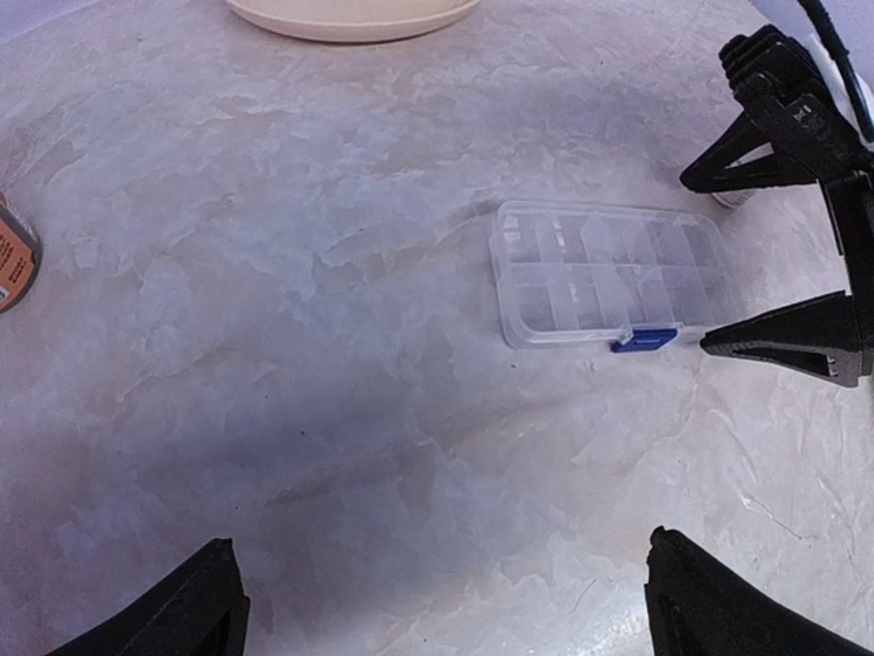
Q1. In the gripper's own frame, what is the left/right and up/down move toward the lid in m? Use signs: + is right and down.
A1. 0.070, -0.012

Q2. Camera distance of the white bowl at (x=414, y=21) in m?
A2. 0.244

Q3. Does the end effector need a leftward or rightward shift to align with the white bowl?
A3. left

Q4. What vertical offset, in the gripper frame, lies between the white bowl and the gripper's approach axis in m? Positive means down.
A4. -0.142

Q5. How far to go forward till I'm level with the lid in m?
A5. 0.152

